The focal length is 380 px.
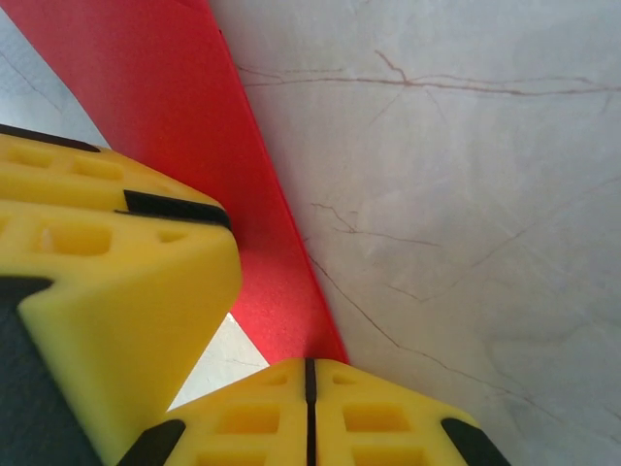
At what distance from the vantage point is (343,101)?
0.07 m

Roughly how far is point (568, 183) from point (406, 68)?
3.1 cm

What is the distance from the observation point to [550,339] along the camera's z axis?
63 mm

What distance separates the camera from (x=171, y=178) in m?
0.09

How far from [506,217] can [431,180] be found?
0.01 m

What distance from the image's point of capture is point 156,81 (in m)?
0.09

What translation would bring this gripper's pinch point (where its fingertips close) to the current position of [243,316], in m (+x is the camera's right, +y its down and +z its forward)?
(-0.018, -0.014, 0.006)

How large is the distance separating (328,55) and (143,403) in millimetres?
67

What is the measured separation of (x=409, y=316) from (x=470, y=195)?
0.088 ft

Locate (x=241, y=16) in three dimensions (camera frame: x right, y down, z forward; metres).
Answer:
(-0.013, -0.045, 0.078)

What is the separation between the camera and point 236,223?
0.287 ft

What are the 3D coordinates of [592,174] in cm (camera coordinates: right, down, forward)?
(4.1, -0.9, 5.4)

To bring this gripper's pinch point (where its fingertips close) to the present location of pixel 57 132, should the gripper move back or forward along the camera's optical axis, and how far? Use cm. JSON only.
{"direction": "forward", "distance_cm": 3.4}

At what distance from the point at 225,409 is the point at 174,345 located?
16 mm

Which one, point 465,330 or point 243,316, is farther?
point 243,316

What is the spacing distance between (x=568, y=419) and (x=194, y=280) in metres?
0.07

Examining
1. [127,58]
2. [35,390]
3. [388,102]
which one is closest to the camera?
[35,390]

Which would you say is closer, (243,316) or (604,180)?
(604,180)

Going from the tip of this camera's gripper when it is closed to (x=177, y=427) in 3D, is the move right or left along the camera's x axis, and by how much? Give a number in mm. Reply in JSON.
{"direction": "left", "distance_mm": 22}

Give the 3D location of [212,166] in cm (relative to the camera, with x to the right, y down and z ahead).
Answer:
(-2.1, -1.5, 8.6)

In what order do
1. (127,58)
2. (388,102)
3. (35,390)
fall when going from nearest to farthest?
1. (35,390)
2. (388,102)
3. (127,58)

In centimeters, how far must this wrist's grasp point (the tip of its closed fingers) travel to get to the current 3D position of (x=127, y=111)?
8.3

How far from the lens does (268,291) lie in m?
0.09

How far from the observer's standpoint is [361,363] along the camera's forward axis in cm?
8.6

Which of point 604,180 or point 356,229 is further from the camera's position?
point 356,229

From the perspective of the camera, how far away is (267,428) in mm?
71

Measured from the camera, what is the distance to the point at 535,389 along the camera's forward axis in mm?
67
